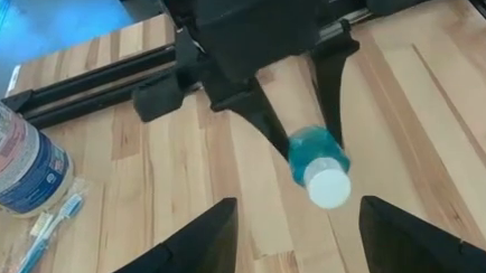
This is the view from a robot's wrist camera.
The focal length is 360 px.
Q: Imagine someone sliding the white cap seen at [328, 185] over to the toothbrush seen at [72, 206]. Right or left, in the image?
A: Left
Q: In this wrist-camera image, is the white cap seen at [328, 185] farther from the camera than the toothbrush seen at [72, 206] or closer to it?
A: Closer
Q: Is the white cap seen at [328, 185] narrow enough for the robot's fingers, which open to 0.042 metres?
A: Yes
